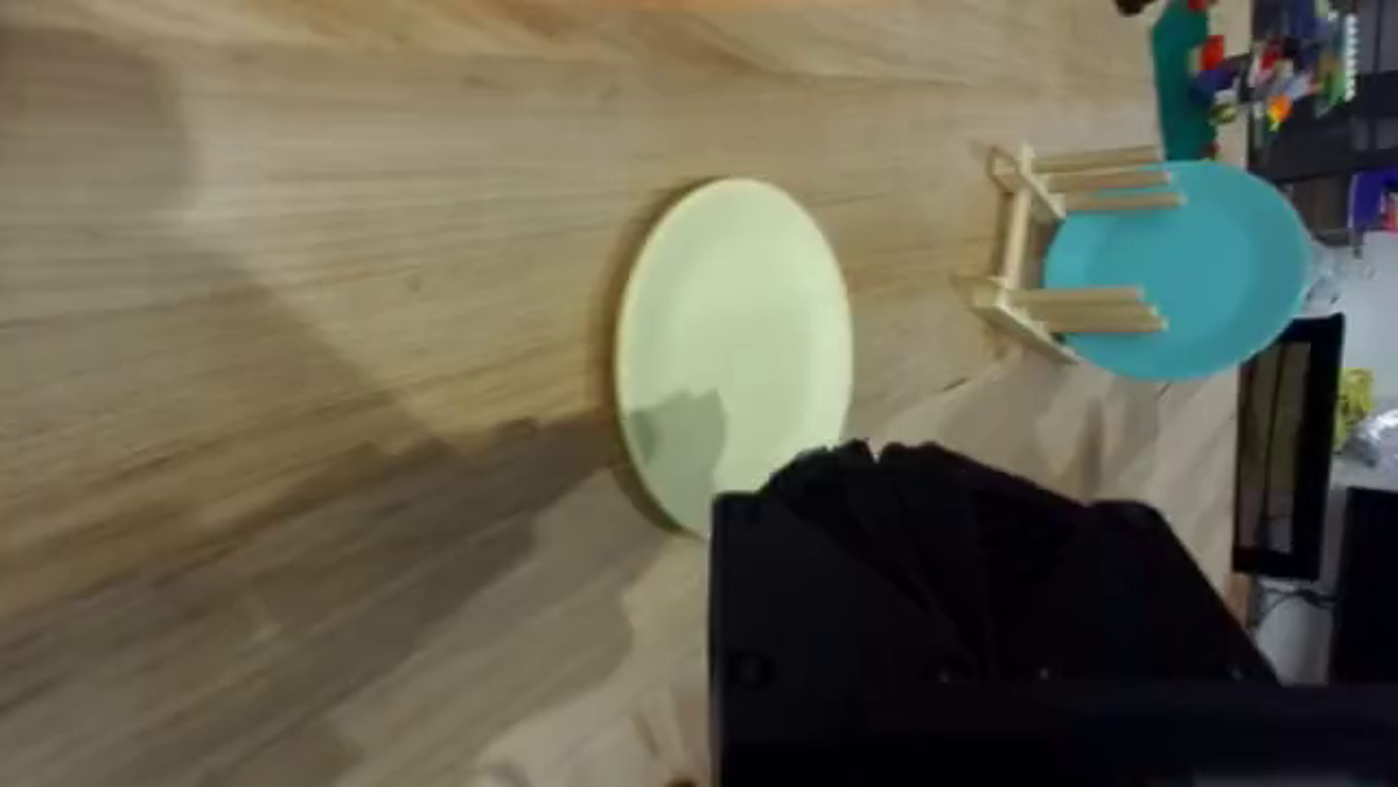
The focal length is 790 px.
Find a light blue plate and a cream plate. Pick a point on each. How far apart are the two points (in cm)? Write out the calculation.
Light blue plate: pixel (1215, 252), depth ~ 39.2 cm
Cream plate: pixel (735, 342), depth ~ 25.8 cm
Gap across the image ~ 25.0 cm
Depth gap = 39.2 - 25.8 = 13.4 cm
Total distance = sqrt(gap across the image**2 + depth gap**2) = sqrt(25.0**2 + 13.4**2) = 28.4 cm
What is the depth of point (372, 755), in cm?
17.6
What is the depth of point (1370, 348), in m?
2.092
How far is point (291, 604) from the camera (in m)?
0.161
